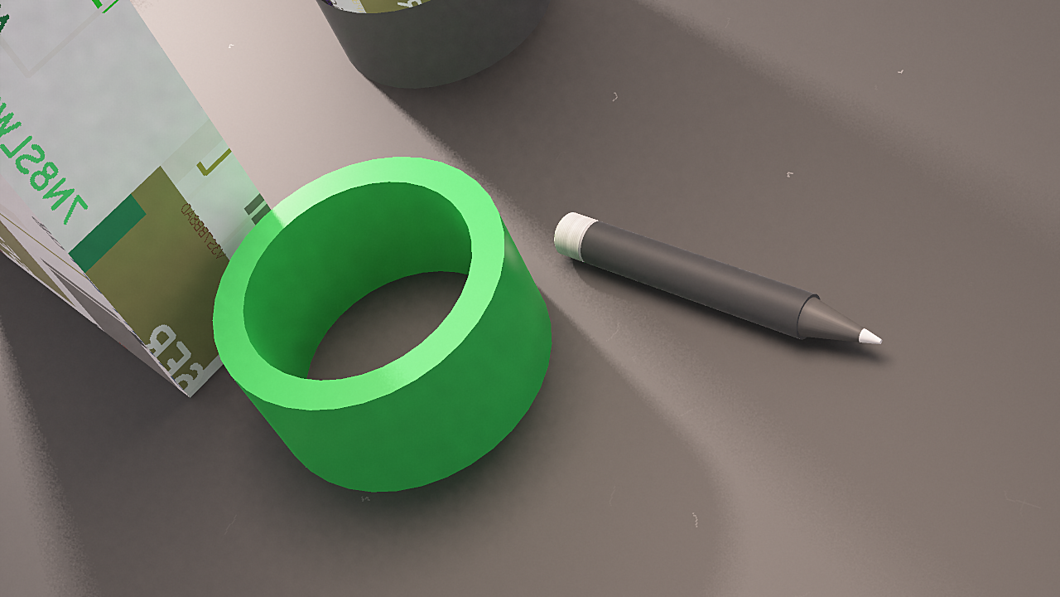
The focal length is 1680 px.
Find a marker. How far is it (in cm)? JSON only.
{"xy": [705, 280], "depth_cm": 52.0}
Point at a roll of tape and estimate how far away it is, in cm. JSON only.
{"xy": [352, 258], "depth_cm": 56.6}
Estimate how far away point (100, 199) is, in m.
0.515
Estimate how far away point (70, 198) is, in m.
0.507
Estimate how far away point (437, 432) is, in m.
0.507
